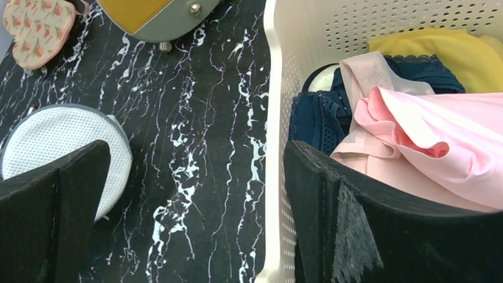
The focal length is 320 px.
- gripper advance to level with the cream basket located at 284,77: 141 mm
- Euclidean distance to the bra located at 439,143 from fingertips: 183 mm
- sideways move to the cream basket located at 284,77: 81 mm to the right
